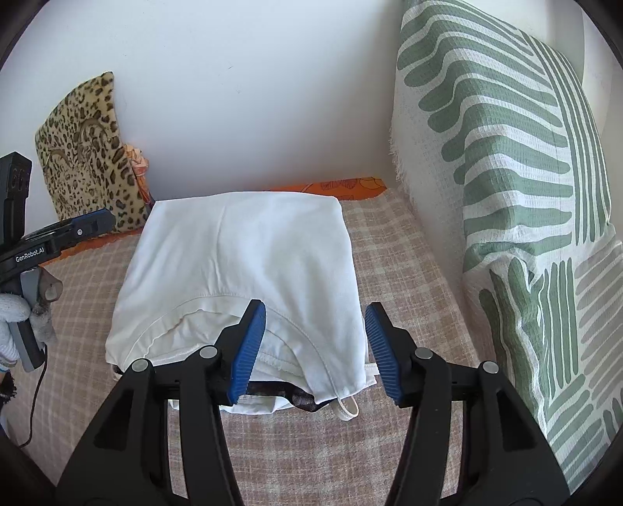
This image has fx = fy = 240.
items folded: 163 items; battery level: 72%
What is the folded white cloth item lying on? It is lying on a brown and cream checked cloth.
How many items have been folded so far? So far, 163 items have been folded.
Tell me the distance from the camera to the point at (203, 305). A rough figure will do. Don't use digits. seven inches
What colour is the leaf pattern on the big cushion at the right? Green
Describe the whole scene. A folded white cloth item lies on a checked cover against a plain pale wall, with a leaf-patterned cushion on the right and a leopard-print item at the back left. The black jaws of a gripper with blue pads reach in from the bottom, and a gloved hand holds another black device at the left edge.
